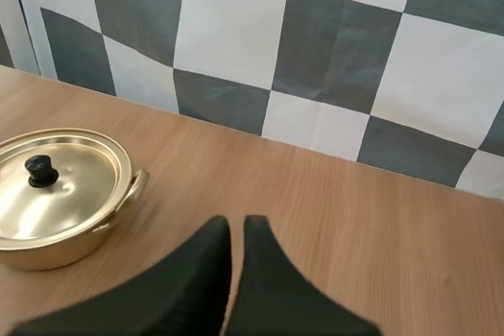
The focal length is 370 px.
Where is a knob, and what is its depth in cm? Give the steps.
Position in the image: (43, 176)
Edges: (38, 155), (45, 186)
Apparent size = sqrt((45 - 38)^2 + (186 - 155)^2) = 32 px
True size: about 3.3 cm
Distance = focal length * true size / apparent size = 370 * 3.3 / 32 = 38.2 cm
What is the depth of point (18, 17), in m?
0.694
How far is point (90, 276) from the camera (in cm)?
38.7
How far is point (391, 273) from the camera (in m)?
0.442
